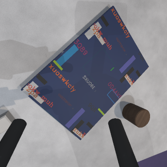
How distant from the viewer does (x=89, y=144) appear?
21.2cm

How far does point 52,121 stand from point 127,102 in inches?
5.57

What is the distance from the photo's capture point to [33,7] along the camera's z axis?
14.9 centimetres

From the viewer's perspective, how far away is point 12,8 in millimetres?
141

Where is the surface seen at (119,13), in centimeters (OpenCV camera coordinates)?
(5.8, -11.2, 19.1)

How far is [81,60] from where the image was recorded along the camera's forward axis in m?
0.171

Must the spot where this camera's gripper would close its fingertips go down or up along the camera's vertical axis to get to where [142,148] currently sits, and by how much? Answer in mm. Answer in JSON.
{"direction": "down", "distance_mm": 110}

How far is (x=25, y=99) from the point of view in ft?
0.535

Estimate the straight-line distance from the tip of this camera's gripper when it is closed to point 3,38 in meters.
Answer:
0.129

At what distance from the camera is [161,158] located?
5.690 ft

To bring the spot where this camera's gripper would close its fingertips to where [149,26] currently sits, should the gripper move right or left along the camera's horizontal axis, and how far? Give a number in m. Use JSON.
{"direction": "right", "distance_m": 0.134}

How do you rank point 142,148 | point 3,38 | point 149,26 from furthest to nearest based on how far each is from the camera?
point 142,148 → point 149,26 → point 3,38

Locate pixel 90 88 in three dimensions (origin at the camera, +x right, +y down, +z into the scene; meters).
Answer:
(0.011, 0.009, 0.184)

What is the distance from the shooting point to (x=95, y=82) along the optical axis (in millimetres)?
185

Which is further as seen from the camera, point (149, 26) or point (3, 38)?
point (149, 26)

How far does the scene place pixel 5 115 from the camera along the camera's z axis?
0.467 feet

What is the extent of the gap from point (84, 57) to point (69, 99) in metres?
0.067

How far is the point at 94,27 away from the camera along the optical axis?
17.0 centimetres

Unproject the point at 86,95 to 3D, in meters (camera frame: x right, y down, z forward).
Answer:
(0.005, 0.019, 0.183)

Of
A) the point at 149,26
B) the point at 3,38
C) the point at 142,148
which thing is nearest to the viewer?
the point at 3,38

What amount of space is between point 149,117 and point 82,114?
0.384ft

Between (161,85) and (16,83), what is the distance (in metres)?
0.269

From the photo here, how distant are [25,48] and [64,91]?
77 mm

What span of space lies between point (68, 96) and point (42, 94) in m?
0.037

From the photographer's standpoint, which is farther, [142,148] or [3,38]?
[142,148]
